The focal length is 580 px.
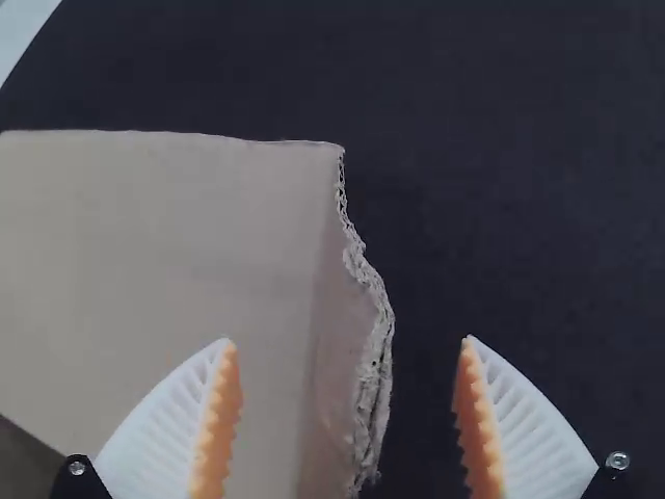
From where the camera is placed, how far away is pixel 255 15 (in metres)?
0.428

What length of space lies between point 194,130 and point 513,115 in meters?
0.216

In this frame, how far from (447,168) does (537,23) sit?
0.141 meters

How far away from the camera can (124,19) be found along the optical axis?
49.5 centimetres

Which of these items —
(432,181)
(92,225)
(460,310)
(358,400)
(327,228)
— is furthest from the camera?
(432,181)

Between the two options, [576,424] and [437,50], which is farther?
[437,50]

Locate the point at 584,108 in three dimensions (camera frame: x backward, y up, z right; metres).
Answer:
(-0.304, 0.092, 0.146)

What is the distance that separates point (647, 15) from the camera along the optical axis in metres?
0.322

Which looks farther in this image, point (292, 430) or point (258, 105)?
point (258, 105)

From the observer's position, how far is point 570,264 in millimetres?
268

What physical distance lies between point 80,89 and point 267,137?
23.5 centimetres

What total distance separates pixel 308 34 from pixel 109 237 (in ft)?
0.905

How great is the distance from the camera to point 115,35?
48.5 cm

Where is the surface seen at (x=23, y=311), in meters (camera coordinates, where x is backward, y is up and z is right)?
(-0.197, -0.020, -0.128)

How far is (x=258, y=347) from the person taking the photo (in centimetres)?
16.2

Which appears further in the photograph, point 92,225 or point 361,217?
point 361,217

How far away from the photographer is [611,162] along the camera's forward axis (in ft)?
0.931

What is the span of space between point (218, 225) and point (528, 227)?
179 mm

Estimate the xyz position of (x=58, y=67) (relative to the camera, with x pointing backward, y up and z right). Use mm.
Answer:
(-497, 205, -295)

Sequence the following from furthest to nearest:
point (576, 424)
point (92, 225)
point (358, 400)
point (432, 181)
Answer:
point (432, 181) > point (576, 424) > point (92, 225) > point (358, 400)

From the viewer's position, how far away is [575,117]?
0.993 feet

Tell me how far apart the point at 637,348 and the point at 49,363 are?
26.1 centimetres

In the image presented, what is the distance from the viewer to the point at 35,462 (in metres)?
0.242
